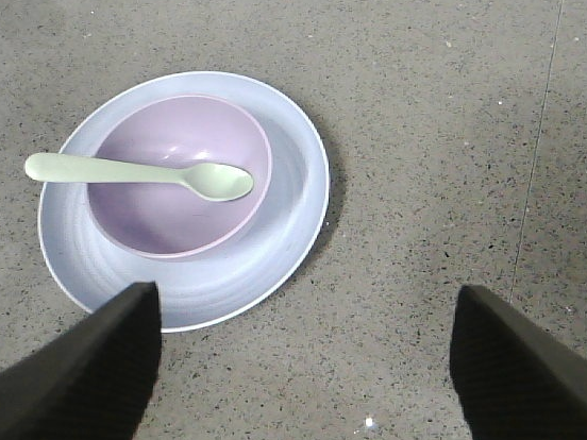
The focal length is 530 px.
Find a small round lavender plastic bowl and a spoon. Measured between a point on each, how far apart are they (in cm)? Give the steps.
Small round lavender plastic bowl: pixel (161, 222), depth ≈ 40.1 cm
Spoon: pixel (213, 181), depth ≈ 40.6 cm
Offset across the image ≈ 5.0 cm
Depth offset = 40.6 - 40.1 = 0.5 cm
Total distance = √(offset across the image² + depth offset²) = √(5.0² + 0.5²) = 5.0 cm
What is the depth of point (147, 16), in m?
0.53
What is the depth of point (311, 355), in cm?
36.1
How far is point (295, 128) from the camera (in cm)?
42.3
